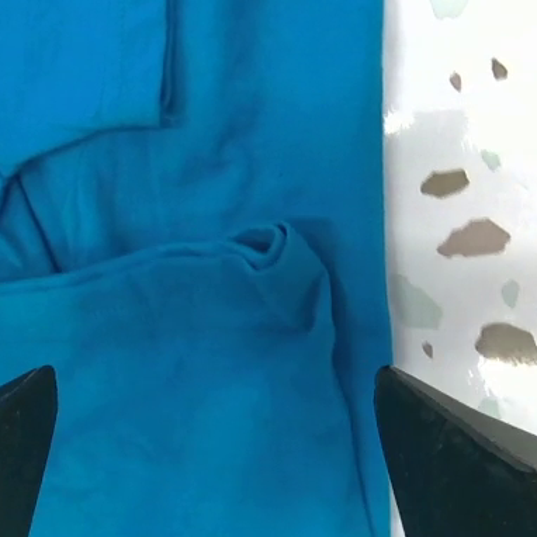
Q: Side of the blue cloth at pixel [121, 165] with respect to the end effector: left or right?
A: Left
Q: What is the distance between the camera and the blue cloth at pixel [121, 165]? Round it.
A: 20 cm
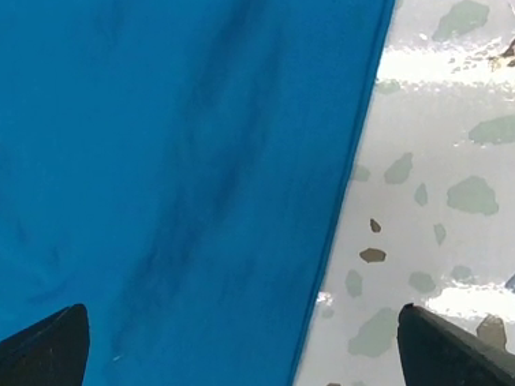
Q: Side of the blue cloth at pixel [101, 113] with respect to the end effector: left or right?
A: Left
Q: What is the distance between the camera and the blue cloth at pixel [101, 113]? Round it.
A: 24 cm
